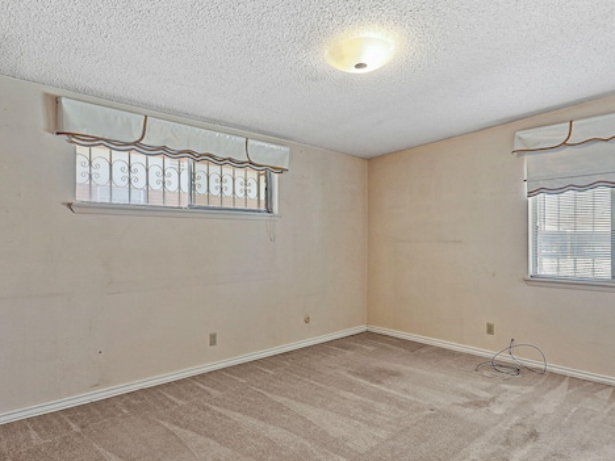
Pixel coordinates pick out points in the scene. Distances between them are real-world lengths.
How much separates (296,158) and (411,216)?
1534mm

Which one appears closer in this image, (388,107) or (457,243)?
(388,107)

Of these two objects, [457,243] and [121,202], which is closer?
[121,202]

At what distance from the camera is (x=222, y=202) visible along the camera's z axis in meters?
3.78

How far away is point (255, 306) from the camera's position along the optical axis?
3.93m

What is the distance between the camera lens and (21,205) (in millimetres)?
2648

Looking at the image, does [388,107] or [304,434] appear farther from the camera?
[388,107]

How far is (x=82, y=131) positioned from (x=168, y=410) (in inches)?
83.2

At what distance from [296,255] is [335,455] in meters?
2.44

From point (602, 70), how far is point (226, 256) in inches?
129

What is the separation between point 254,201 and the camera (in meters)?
4.05

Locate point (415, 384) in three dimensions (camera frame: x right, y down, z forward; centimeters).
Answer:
(90, 128, 316)

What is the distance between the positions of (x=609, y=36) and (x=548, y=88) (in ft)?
2.42

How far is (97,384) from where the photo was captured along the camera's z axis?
9.55ft

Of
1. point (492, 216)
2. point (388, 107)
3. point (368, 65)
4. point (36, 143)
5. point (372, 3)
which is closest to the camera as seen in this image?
point (372, 3)

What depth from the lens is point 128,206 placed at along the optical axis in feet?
10.2

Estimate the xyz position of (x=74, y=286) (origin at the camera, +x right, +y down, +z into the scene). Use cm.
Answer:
(-172, 42, 284)

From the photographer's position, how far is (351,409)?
2.69 m

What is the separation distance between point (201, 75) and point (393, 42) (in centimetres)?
129

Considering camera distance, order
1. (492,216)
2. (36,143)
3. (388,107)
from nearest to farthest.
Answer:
(36,143) → (388,107) → (492,216)

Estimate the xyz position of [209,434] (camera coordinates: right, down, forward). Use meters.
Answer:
(-0.60, 1.26, 2.35)

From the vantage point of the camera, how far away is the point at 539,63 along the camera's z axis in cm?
252

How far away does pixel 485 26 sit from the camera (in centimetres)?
209
